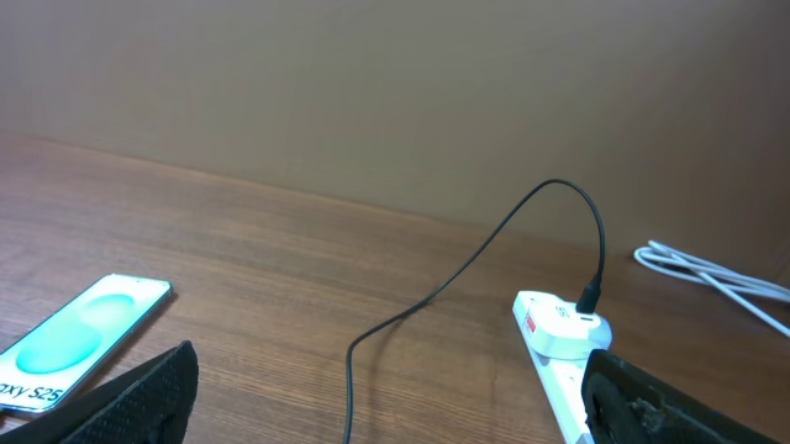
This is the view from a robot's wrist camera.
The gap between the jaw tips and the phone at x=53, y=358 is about 31.5 centimetres.
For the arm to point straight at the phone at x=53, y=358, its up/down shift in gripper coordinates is 13.7 centimetres down.
